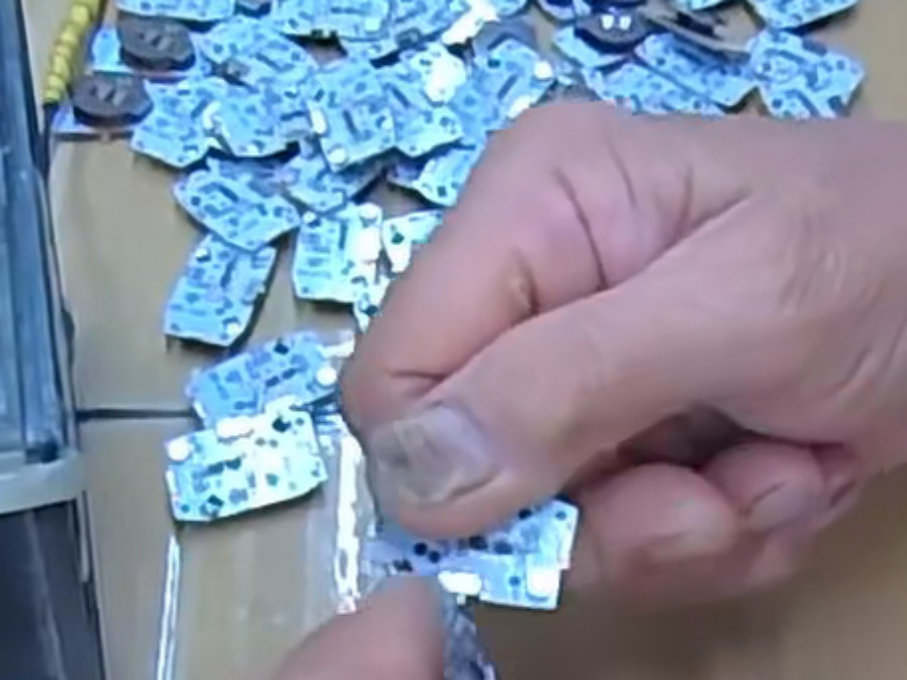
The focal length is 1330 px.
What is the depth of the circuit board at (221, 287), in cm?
28.5
